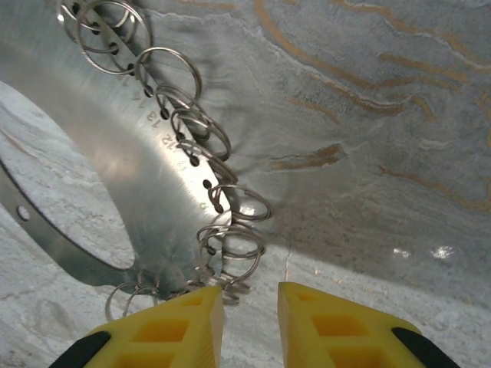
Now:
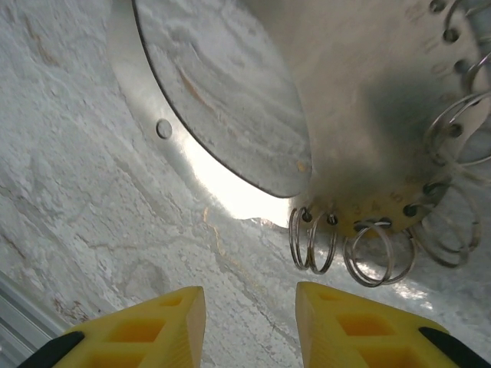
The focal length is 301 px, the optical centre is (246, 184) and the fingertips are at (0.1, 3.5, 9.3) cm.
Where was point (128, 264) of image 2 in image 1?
[34, 306]
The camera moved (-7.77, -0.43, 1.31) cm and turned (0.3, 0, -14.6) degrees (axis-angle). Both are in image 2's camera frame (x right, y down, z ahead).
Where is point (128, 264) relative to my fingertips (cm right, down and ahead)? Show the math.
Same point in image 1: (34, 306)
Lens distortion: small
Without the rotation = (34, 306) rotated by (-0.3, 0, 14.6) degrees = (10, 250)
Parallax in x = 10 - 128 = -118 px
Pixels from centre = 10 - 246 = -236 px
Depth = (focal length * move right - pixels from centre * move ahead) / parallax = (301 * (-7.77) - (-236) * 1.31) / (-118) = (-2338.77 - (-309.16)) / (-118) = -2029.61 / (-118) = 17.2 cm
Right of the camera = (x - centre x) * depth / focal length = (128 - 246) * 17.2 / 301 = -6.7 cm
Down from the camera = (y - centre y) * depth / focal length = (264 - 184) * 17.2 / 301 = 4.6 cm
From the fingertips = (right, down, depth) - fingertips = (-6.7, 4.6, 17.2) - (0.1, 3.5, 9.3) = (-6.8, 1.1, 7.9) cm
Is that point where the fingertips would close? no
